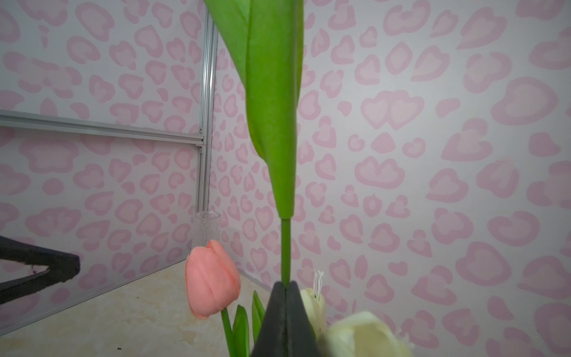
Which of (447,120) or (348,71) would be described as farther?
(348,71)

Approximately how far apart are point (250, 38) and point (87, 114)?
0.645m

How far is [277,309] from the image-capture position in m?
0.075

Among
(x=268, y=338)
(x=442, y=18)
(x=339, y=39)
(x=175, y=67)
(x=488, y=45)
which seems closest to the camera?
(x=268, y=338)

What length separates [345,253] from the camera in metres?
0.492

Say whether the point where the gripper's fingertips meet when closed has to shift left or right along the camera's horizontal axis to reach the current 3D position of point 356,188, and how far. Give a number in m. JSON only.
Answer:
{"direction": "right", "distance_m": 0.173}

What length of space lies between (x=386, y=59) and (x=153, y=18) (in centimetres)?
64.0

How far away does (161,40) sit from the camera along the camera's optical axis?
59.5 cm

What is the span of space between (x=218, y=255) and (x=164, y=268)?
24.05 inches

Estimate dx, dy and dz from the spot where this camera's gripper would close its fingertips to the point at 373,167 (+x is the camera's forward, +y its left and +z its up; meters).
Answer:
(0.358, -0.203, 0.075)

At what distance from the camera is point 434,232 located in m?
0.392

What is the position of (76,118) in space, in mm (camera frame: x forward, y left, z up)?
(479, 499, 138)

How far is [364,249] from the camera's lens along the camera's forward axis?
1.529 ft

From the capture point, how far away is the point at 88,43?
1.564 feet

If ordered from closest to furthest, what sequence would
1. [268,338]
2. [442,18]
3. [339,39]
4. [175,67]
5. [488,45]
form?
[268,338]
[488,45]
[442,18]
[339,39]
[175,67]

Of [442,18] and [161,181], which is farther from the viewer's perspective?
[161,181]

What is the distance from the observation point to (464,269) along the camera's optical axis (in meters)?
0.369

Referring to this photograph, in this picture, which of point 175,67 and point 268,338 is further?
point 175,67

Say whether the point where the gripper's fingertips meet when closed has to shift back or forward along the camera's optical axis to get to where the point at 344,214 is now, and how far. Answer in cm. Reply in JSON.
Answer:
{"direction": "forward", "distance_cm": 39.7}

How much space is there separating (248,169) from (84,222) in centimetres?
45.0

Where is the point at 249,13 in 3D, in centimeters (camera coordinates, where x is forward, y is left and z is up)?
(6.8, 1.2, 5.3)

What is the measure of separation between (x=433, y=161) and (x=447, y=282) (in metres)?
0.219

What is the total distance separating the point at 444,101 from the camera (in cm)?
37.9

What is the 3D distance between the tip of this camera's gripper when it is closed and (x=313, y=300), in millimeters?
66

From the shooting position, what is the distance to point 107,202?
0.555m

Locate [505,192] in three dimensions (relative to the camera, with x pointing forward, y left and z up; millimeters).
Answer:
(337, -374, -20)

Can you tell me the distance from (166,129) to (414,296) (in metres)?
0.789
